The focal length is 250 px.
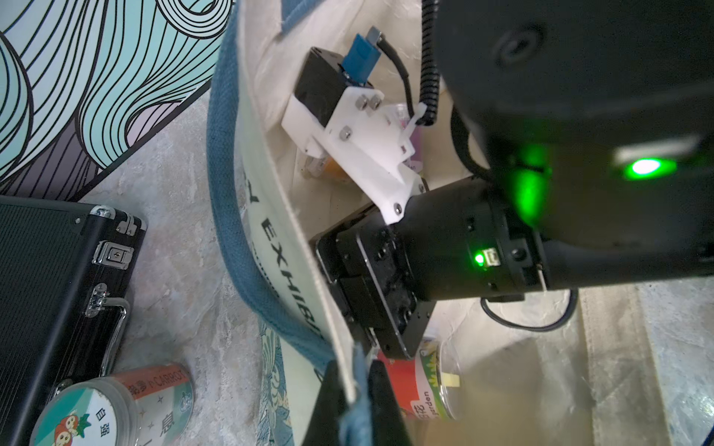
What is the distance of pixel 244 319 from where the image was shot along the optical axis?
0.296m

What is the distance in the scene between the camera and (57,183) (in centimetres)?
37.3

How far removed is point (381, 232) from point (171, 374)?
0.294 metres

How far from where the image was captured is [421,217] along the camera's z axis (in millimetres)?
125

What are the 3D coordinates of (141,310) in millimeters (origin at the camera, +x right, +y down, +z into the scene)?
(-264, 98, 313)

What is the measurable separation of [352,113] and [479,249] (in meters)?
0.084

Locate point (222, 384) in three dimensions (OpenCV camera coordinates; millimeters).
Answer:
(-145, 165, 280)

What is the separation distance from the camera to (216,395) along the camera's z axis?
277 mm

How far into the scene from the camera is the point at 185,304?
0.308 m

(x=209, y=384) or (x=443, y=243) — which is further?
(x=209, y=384)

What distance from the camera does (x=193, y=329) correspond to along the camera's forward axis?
299mm

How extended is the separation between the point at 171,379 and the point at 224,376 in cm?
5.1

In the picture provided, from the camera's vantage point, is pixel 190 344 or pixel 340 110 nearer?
pixel 340 110

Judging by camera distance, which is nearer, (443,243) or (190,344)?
(443,243)

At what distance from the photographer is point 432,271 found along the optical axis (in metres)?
0.124

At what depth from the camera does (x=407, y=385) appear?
0.206m

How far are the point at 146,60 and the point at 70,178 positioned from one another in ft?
0.676
